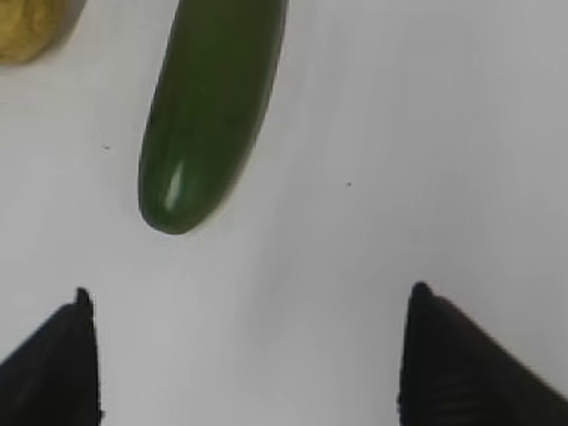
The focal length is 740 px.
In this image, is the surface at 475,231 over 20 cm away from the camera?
yes

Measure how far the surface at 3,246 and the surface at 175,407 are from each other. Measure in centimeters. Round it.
11

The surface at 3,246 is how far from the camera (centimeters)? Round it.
33

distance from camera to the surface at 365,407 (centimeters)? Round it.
31

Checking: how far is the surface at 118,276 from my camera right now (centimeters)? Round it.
32

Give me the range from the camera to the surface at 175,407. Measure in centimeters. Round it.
31

